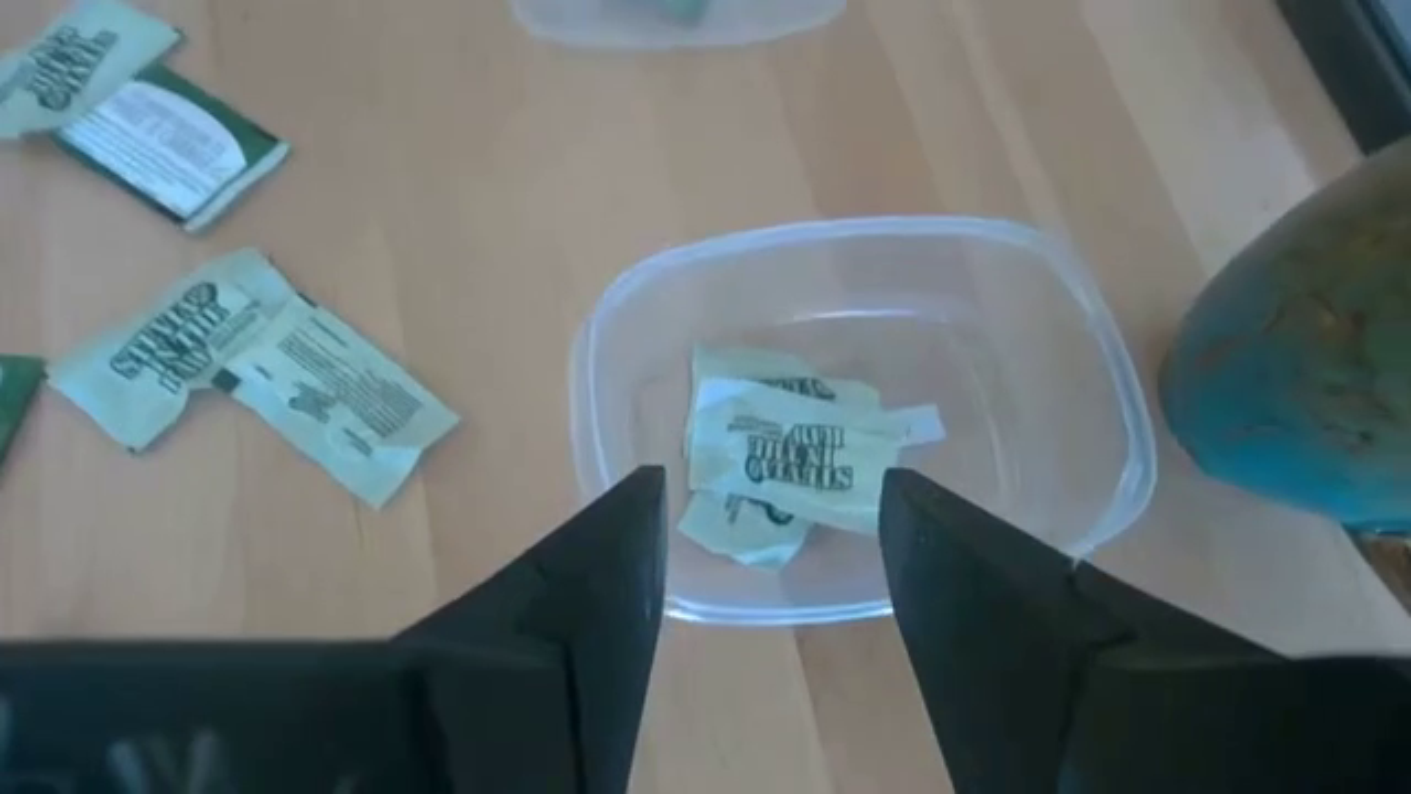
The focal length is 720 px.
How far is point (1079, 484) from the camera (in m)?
0.23
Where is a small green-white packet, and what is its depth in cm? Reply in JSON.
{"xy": [135, 371], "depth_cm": 19.6}
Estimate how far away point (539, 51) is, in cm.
25.2
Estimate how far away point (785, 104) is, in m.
0.26
